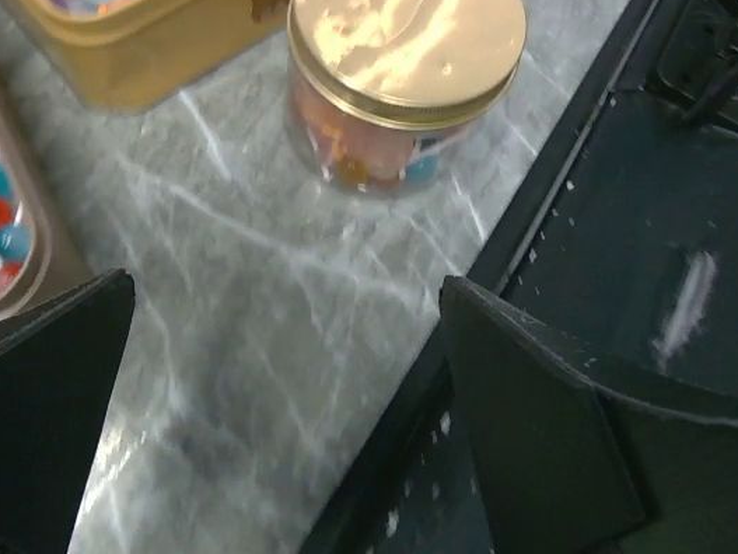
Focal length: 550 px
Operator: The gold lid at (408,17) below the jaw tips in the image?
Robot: No.
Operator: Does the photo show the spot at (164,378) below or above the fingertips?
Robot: In the photo, the spot at (164,378) is below the fingertips.
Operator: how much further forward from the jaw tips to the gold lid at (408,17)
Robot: 4 inches from the fingertips.
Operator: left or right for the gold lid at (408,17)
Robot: Right.
